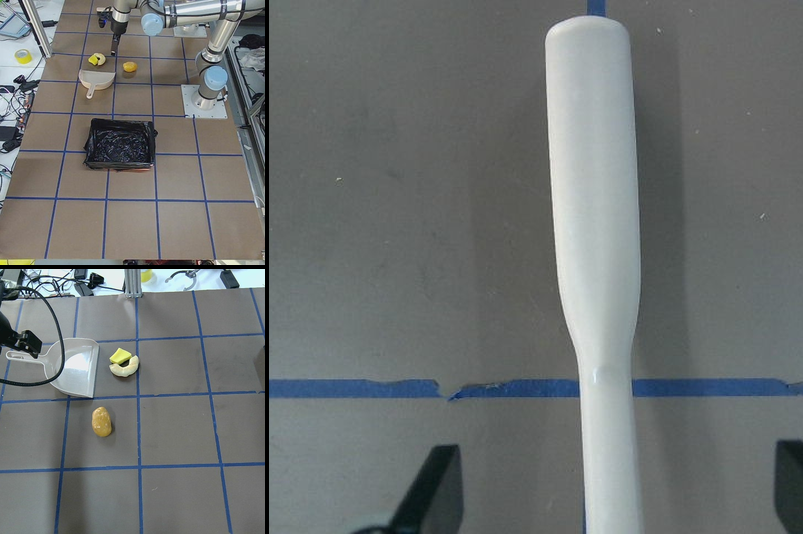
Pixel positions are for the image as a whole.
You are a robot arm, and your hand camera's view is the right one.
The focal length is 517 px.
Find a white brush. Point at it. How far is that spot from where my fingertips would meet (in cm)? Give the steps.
Where the fingertips would meet: at (615, 454), depth ≈ 16.0 cm
White brush: at (597, 221), depth ≈ 22.8 cm
Ahead = object depth − fingertip depth = 22.8 − 16.0 = 6.8 cm
Right of the fingertips ≈ -0.3 cm
Down from the fingertips ≈ -7.8 cm
Straight-line distance = √(ahead² + right² + down²) = √(6.8² + (-0.3)² + (-7.8)²) = 10.4 cm
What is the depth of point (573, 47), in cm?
22.4
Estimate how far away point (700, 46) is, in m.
0.280
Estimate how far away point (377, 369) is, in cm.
27.6
